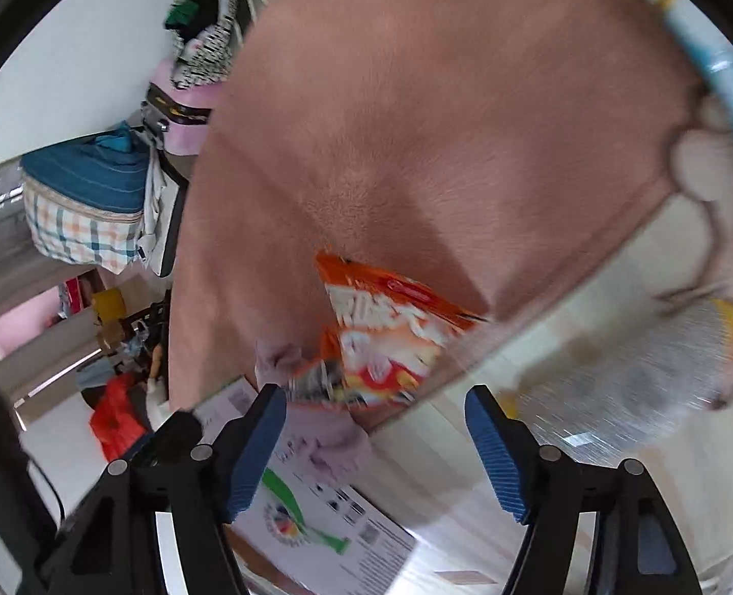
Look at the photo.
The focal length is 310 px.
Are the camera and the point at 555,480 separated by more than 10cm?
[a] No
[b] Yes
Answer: a
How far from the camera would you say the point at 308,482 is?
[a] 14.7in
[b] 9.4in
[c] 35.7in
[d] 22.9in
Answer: b
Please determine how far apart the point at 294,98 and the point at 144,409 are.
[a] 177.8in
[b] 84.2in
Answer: b
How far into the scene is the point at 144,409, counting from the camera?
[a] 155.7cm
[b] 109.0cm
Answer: a
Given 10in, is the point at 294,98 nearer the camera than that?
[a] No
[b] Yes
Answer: b
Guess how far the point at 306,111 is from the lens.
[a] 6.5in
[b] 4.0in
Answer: a
